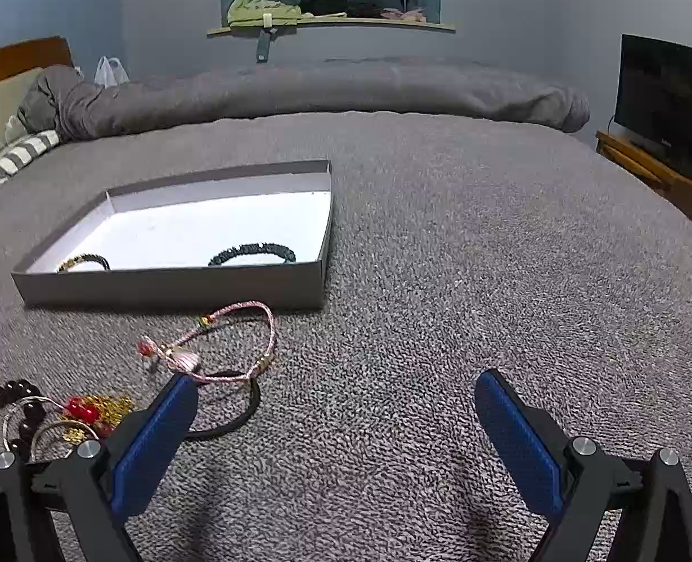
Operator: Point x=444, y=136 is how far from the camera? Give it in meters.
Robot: Approx. 0.568 m.
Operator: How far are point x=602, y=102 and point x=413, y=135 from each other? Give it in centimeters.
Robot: Approx. 168.6 cm.
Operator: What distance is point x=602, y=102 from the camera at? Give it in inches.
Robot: Approx. 52.5 in.
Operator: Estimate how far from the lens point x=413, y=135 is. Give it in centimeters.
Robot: Approx. 56.9 cm.
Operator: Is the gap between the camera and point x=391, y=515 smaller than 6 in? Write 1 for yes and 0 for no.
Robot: 1
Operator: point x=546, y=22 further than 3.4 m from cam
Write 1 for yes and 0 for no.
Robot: 0
